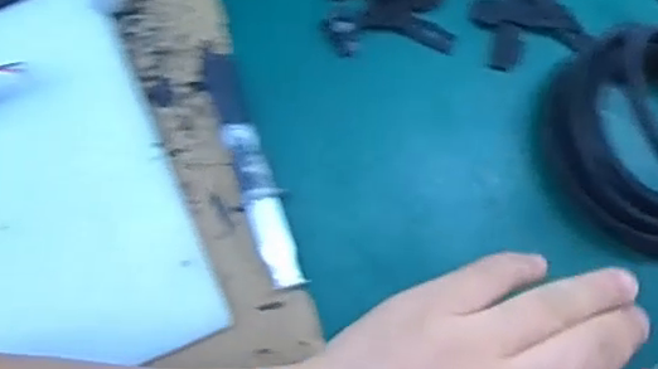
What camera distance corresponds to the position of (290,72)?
0.427 metres

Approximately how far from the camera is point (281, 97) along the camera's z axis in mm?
424

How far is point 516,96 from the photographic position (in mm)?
446

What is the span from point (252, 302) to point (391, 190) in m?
0.098

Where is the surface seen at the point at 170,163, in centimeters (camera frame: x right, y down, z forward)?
(-8.3, -1.1, 40.6)

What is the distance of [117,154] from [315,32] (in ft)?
0.415

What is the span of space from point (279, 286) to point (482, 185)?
12.7cm

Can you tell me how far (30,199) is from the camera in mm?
397

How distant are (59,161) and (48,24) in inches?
2.80

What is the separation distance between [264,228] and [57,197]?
109mm

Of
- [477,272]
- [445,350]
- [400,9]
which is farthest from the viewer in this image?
[400,9]

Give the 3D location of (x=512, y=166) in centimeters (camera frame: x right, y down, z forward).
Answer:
(9.9, -1.0, 44.2)

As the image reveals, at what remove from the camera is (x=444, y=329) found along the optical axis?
266 mm

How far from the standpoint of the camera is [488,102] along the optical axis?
445 mm

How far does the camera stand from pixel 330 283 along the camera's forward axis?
410 mm

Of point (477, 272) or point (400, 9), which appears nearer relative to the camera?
point (477, 272)

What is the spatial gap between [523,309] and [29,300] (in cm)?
25.5

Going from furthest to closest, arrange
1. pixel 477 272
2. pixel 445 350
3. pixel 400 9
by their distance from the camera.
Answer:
pixel 400 9, pixel 477 272, pixel 445 350

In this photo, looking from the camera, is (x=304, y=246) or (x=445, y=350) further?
(x=304, y=246)

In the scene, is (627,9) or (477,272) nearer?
(477,272)

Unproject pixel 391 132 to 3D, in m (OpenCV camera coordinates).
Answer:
(0.033, -0.028, 0.438)

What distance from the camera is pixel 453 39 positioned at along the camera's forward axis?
1.453 feet

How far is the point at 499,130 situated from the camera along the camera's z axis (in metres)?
0.444
